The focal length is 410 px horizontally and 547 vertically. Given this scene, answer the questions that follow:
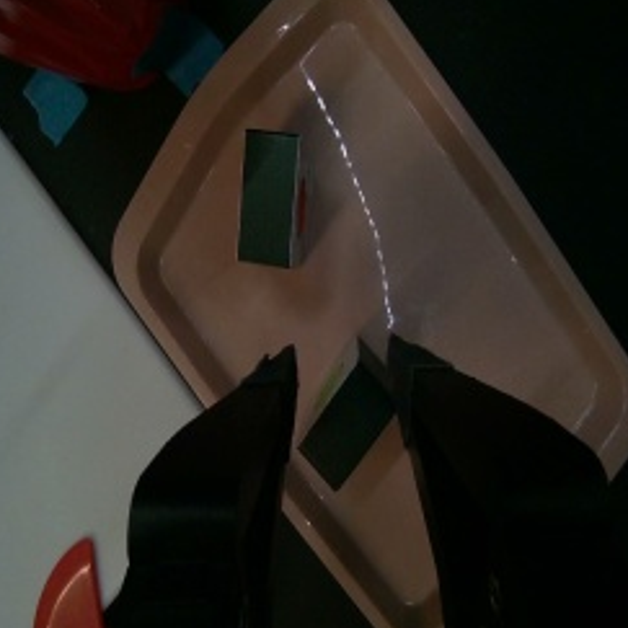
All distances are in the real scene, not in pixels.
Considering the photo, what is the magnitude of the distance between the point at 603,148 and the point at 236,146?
16.4 cm

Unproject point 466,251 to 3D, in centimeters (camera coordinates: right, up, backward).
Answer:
(6.9, 2.1, -18.2)

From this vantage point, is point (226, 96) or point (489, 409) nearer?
point (489, 409)

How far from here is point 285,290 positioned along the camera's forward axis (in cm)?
18.8

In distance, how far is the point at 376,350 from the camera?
188 mm

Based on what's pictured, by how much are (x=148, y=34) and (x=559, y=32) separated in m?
0.17

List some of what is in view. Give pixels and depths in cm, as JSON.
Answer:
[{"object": "flat pink plastic tray", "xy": [505, 272], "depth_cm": 18.2}, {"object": "small dark green sushi block", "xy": [350, 432], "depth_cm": 15.6}]

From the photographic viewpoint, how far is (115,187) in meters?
0.19

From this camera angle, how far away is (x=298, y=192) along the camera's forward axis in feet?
0.52

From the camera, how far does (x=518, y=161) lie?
17.7 centimetres

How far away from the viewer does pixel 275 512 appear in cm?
11.2

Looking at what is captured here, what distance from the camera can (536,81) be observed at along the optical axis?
0.573 ft

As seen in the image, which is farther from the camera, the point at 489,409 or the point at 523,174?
the point at 523,174

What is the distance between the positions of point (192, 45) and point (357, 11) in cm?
7.4

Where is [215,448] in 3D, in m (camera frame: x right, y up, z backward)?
(-0.020, -0.021, -0.084)

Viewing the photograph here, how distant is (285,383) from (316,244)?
7.4 centimetres

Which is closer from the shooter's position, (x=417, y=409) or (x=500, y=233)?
(x=417, y=409)

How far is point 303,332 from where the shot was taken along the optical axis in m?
0.19
